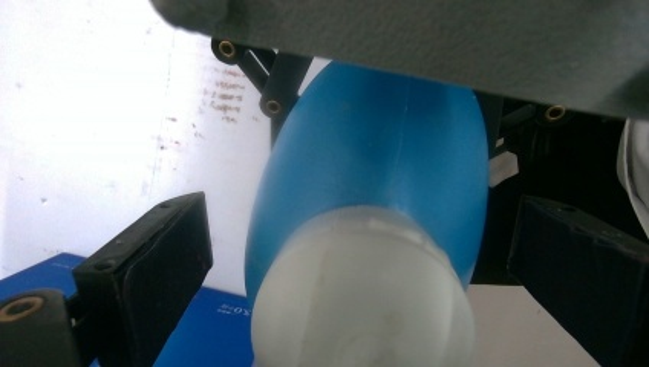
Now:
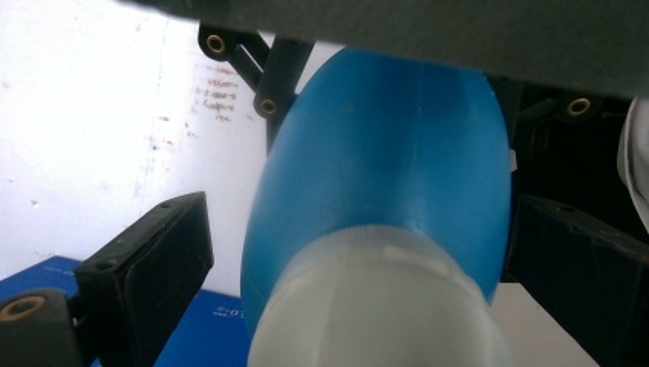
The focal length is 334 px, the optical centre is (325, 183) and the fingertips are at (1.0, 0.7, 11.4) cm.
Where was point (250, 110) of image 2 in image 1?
[256, 112]
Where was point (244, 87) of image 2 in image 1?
[250, 89]
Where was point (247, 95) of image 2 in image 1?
[253, 97]
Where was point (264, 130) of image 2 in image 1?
[268, 129]
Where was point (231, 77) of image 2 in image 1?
[238, 79]
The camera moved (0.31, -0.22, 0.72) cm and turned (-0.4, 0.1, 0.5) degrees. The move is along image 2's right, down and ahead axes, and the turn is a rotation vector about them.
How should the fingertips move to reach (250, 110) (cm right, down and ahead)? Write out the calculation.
In image 1: (256, 112)
Lens distortion: small
Without the rotation = (256, 112) rotated by (0.4, -0.1, -0.5) degrees = (255, 110)
Disparity in x = 255 - 250 = 5 px, too small to triangulate
Depth ≈ 32.9 cm
Right of the camera = (x - centre x) × depth / focal length = (250 - 325) × 32.9 / 334 = -7.4 cm
Down from the camera = (y - centre y) × depth / focal length = (110 - 183) × 32.9 / 334 = -7.2 cm
Offset = (right, down, depth) - fingertips = (-7.4, -7.2, 32.9) - (1.0, 0.7, 11.4) = (-8.4, -7.9, 21.5) cm
Is that point where the fingertips would close? no
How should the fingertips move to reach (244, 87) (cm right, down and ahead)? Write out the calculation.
In image 1: (250, 89)
Lens distortion: small
Without the rotation = (250, 89) rotated by (0.4, -0.1, -0.5) degrees = (248, 87)
Disparity in x = 248 - 244 = 4 px, too small to triangulate
Depth ≈ 32.6 cm
Right of the camera = (x - centre x) × depth / focal length = (244 - 325) × 32.6 / 334 = -7.9 cm
Down from the camera = (y - centre y) × depth / focal length = (87 - 183) × 32.6 / 334 = -9.4 cm
Offset = (right, down, depth) - fingertips = (-7.9, -9.4, 32.6) - (1.0, 0.7, 11.4) = (-8.9, -10.1, 21.2) cm
Is that point where the fingertips would close? no
